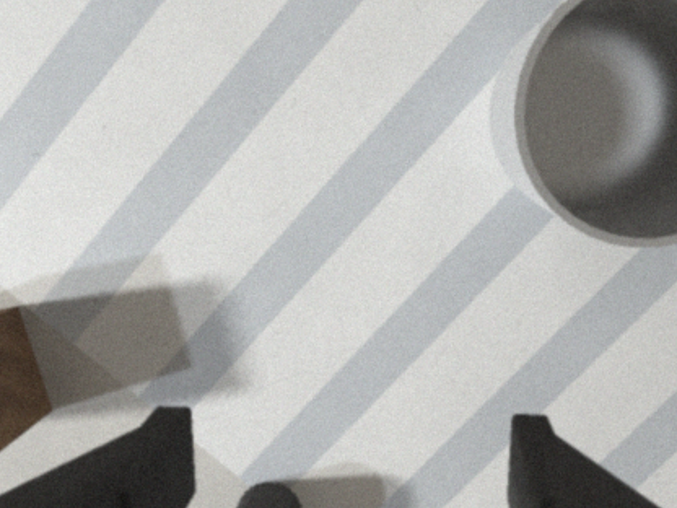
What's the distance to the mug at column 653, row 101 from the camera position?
26.2cm
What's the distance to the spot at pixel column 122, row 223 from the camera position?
30.1cm
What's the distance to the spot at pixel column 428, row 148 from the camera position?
28.0cm
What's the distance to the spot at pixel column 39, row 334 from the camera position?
31.5cm
